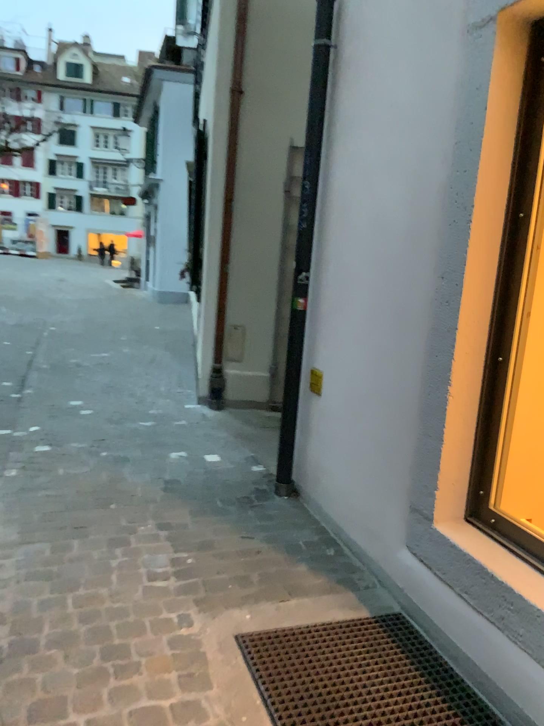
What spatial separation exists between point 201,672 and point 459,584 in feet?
2.88

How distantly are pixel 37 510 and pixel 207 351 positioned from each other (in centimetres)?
225

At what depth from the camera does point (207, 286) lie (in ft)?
15.9

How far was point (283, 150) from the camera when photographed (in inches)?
187

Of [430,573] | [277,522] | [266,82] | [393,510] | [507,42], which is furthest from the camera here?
[266,82]

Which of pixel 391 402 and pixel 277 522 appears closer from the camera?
pixel 391 402

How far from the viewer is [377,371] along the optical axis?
255cm

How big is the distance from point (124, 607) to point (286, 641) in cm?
59

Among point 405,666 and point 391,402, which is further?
point 391,402

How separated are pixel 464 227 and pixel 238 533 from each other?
1694 mm

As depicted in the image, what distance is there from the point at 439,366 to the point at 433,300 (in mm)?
240

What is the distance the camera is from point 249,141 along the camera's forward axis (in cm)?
473

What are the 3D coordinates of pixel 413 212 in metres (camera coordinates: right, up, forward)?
(0.55, 0.55, 2.32)

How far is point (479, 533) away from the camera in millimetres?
2049

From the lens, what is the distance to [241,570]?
248cm

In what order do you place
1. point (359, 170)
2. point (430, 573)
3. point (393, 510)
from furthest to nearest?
point (359, 170), point (393, 510), point (430, 573)

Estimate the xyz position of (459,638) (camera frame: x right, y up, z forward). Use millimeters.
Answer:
(613, -921, 1954)

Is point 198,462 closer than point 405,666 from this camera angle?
No

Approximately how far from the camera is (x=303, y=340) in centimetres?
317

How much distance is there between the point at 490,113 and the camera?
1987 millimetres

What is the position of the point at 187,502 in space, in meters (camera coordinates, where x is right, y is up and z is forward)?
(-0.43, -0.76, 3.11)

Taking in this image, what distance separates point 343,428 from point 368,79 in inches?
62.6

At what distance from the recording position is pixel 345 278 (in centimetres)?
287
